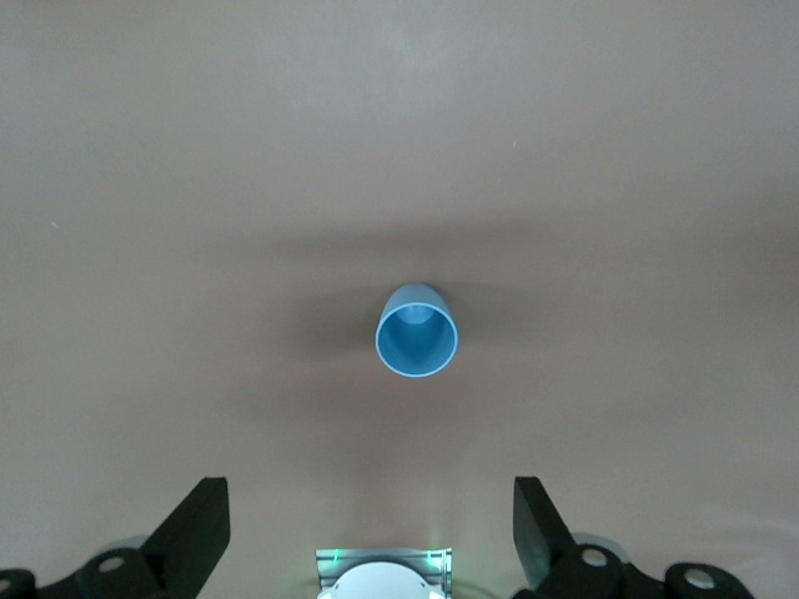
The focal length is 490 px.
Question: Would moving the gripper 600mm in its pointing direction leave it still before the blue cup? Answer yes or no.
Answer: no

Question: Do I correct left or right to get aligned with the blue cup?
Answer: right

